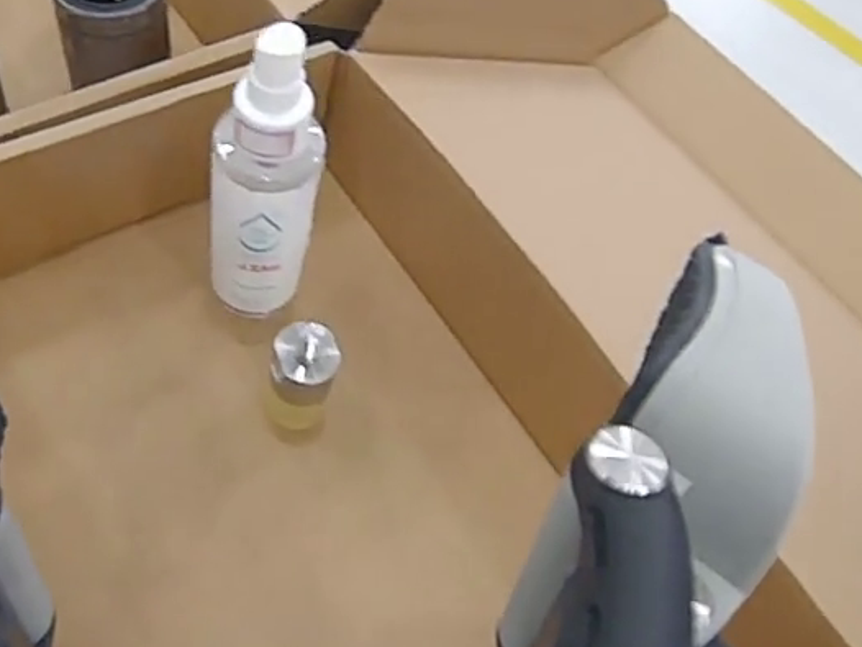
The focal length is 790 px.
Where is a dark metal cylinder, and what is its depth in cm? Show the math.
Position in the image: (102, 15)
Endpoints: (58, 25), (166, 3)
Span in pixels = sqrt((166 - 58)**2 + (25 - 3)**2) = 110 px
Physical span ~ 4.8 cm
Distance from the camera = focal length * physical span / span in pixels = 790 * 4.8 / 110 = 34.5 cm
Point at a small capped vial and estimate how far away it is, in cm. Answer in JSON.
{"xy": [302, 382], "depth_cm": 28.6}
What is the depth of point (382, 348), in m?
0.349
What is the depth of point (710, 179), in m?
0.440
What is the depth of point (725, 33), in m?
1.587
